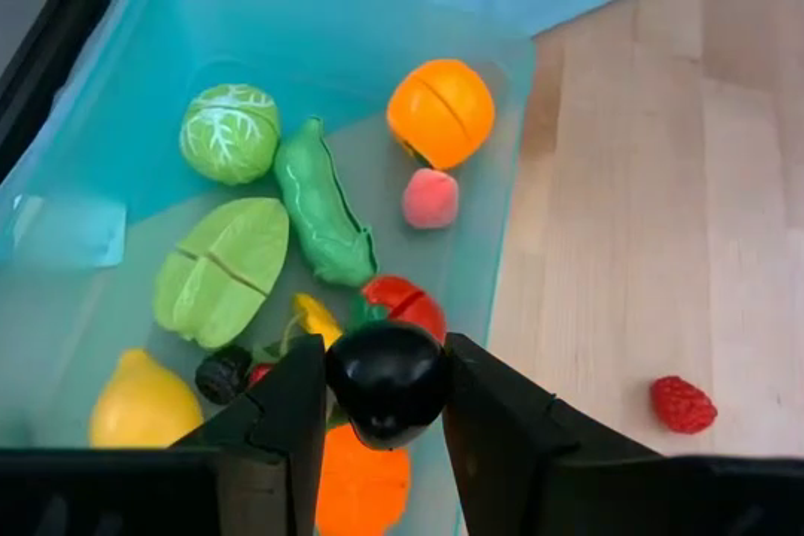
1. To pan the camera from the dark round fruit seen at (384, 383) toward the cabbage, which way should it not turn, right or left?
right
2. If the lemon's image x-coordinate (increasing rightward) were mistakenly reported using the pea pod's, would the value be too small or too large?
too large
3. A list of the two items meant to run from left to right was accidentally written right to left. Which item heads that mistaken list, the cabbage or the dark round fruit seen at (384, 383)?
the dark round fruit
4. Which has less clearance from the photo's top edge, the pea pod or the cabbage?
the cabbage
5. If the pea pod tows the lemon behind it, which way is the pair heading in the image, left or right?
right
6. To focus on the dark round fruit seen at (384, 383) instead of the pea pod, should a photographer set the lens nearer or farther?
nearer
